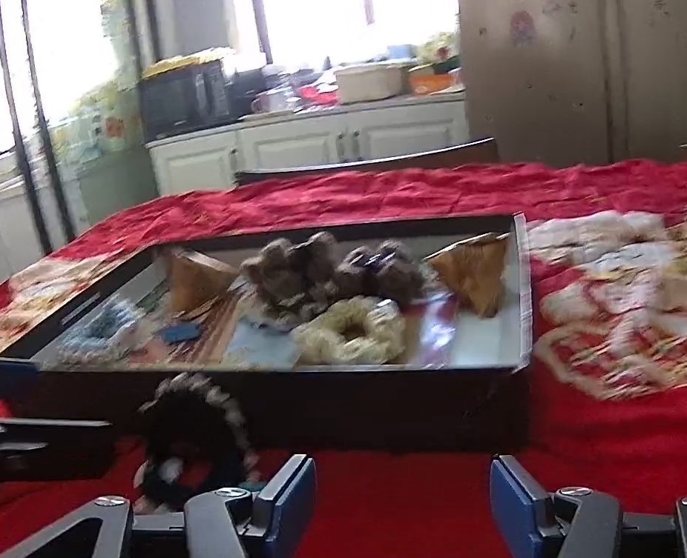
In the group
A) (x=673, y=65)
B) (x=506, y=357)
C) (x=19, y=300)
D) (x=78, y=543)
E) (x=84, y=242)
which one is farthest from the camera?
(x=673, y=65)

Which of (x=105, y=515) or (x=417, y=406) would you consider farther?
(x=417, y=406)

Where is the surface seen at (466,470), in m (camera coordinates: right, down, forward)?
(0.049, 0.077, 0.209)

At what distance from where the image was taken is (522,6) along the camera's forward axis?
1279mm

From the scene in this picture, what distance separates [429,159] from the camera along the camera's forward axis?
0.874 meters

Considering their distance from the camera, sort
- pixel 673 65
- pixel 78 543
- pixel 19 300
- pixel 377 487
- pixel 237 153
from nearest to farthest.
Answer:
pixel 78 543 → pixel 377 487 → pixel 19 300 → pixel 673 65 → pixel 237 153

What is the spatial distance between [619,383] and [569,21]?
52.28 inches

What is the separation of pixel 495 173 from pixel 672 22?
3.248 ft

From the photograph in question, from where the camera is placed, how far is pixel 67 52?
1969mm

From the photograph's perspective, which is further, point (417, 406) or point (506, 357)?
point (506, 357)

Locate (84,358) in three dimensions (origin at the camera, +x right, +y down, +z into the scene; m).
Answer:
(-0.170, 0.048, 0.331)

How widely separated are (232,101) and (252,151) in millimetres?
229

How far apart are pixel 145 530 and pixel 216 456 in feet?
0.498

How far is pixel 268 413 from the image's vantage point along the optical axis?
23.8 centimetres

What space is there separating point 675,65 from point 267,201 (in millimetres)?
1165

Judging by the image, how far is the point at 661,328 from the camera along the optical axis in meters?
0.271

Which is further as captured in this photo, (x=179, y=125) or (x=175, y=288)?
(x=179, y=125)

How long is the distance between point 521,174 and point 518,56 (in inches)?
34.85

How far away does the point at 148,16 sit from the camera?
7.617 feet

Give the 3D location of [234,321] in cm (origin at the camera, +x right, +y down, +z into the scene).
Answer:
(-7.5, 2.8, 37.3)

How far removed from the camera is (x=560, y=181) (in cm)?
60.1

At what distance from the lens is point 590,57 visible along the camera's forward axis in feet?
4.162

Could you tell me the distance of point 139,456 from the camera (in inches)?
10.00
